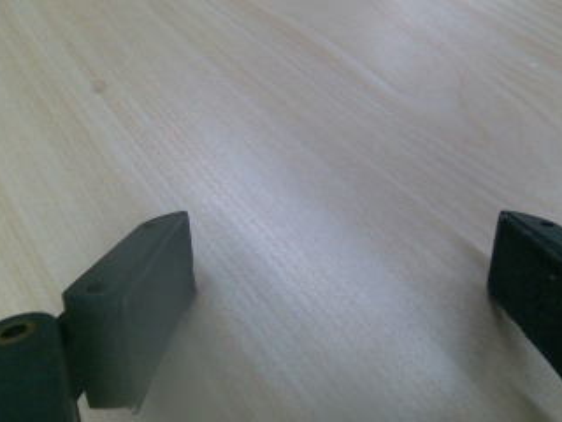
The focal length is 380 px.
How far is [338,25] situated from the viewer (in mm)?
154

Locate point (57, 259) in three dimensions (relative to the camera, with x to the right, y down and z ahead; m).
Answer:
(-0.063, 0.014, 0.112)

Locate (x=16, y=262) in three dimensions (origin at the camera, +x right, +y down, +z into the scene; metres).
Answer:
(-0.074, 0.015, 0.112)

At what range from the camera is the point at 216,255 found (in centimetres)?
10.9

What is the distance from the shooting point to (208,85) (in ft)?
0.46

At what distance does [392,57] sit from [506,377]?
0.11 meters

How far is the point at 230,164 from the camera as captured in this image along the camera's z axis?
0.12m

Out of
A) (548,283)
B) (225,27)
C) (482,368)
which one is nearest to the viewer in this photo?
(548,283)

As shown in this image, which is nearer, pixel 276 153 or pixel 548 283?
pixel 548 283

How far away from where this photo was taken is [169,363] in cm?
9.6

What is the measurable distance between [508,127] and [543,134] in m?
0.01

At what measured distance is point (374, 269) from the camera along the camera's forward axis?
0.10 metres

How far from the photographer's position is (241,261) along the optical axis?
0.353 feet

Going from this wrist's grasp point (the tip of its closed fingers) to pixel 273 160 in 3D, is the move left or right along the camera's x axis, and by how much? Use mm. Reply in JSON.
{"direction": "left", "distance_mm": 19}

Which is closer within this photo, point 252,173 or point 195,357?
point 195,357

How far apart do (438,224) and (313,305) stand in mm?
44

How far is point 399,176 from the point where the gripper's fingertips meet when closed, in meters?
0.03

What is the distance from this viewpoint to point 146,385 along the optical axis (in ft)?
0.23

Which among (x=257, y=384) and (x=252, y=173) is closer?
(x=257, y=384)

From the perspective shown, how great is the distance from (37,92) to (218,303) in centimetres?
10.8

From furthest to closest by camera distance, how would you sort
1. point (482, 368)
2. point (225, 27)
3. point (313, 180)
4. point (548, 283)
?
point (225, 27), point (313, 180), point (482, 368), point (548, 283)

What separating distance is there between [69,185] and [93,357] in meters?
0.08

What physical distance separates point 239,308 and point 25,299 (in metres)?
0.06

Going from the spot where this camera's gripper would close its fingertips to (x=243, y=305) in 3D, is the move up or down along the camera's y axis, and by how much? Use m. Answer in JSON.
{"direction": "down", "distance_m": 0.018}

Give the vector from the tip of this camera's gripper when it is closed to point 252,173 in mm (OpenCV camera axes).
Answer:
(-25, -18, 10)

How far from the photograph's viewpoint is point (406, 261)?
104 mm

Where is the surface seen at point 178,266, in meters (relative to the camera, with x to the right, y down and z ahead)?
(-0.022, 0.012, 0.083)
